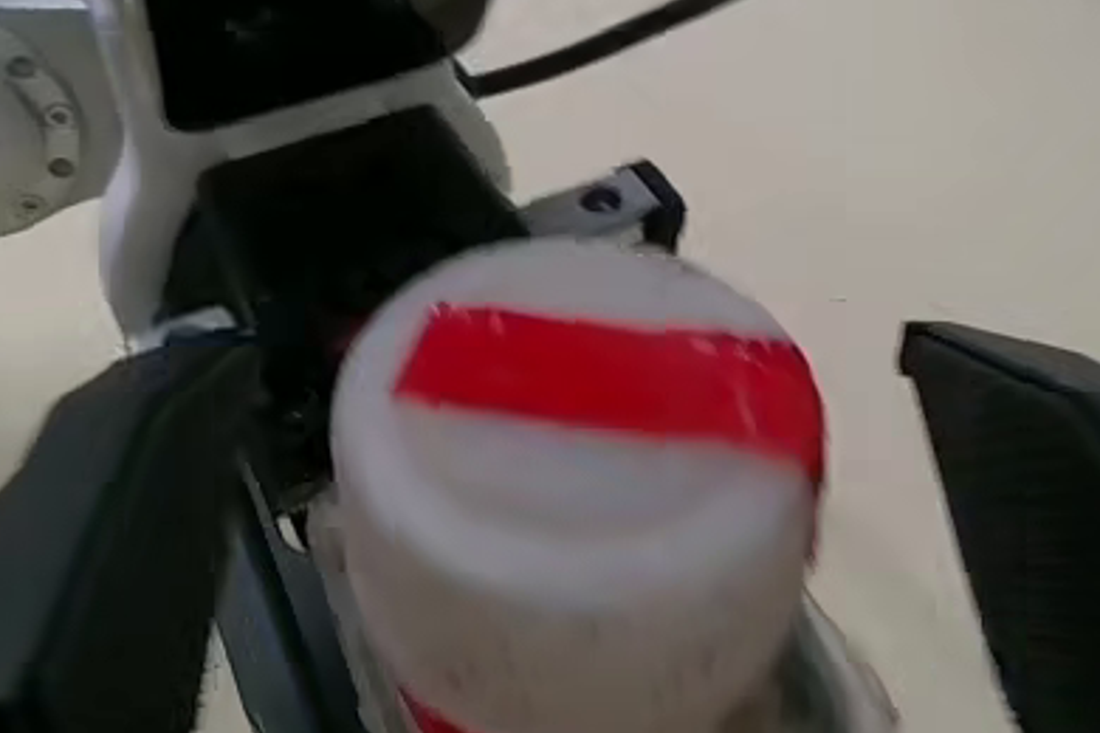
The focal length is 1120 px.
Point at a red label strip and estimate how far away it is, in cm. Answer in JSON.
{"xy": [602, 376], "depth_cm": 9.4}
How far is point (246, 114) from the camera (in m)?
0.144
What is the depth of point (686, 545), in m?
0.086
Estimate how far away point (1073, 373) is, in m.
0.083
